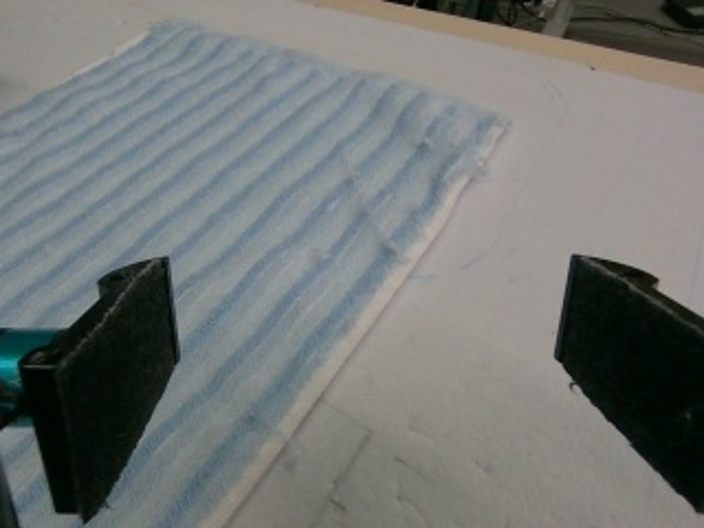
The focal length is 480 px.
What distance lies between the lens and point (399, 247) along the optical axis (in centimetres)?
20.2

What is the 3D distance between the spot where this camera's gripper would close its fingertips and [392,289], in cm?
7.7

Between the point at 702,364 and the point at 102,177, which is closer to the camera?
the point at 702,364

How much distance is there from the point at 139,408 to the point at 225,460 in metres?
0.07

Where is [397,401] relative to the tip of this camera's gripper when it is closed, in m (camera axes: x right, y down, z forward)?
(0.014, 0.037, 0.045)

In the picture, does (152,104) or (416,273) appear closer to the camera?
(416,273)

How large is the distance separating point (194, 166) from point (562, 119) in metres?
0.20

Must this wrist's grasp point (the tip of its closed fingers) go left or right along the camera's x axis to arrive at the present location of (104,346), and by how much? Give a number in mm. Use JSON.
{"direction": "left", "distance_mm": 39}

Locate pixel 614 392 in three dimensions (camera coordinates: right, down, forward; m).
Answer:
(0.045, 0.022, 0.086)

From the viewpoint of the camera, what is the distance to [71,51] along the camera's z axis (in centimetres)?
32.2

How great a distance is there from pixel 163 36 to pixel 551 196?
11.13 inches

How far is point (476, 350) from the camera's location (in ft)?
0.56

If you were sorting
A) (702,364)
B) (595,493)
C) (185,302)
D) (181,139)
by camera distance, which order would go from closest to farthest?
(702,364) < (595,493) < (185,302) < (181,139)

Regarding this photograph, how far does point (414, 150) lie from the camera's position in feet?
0.80

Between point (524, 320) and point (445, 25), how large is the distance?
0.24m

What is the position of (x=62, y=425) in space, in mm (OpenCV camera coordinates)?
(-39, 22, 62)

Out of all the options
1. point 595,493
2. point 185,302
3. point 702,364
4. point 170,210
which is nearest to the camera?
point 702,364

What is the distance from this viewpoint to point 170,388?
0.518 ft

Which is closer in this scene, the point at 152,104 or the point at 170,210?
the point at 170,210

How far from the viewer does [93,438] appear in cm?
6.8

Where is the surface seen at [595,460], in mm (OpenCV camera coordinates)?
(72, 59, 147)

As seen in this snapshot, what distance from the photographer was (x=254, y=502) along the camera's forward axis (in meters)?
0.14

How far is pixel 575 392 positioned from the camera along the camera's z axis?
0.529 feet

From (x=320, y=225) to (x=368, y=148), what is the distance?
0.06 metres

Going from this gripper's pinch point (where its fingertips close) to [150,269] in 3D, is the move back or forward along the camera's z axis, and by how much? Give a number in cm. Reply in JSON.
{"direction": "back", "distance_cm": 2.1}

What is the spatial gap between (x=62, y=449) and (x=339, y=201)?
170 millimetres

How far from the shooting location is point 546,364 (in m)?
0.17
